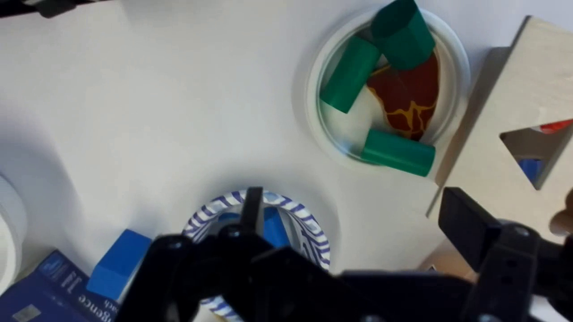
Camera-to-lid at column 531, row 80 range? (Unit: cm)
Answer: 18.3 cm.
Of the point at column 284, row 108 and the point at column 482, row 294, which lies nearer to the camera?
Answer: The point at column 482, row 294.
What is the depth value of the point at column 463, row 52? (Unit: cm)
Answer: 28.8 cm.
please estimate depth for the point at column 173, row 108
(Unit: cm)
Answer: 30.6 cm.
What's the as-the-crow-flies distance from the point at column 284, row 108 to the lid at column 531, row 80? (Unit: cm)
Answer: 18.8 cm.
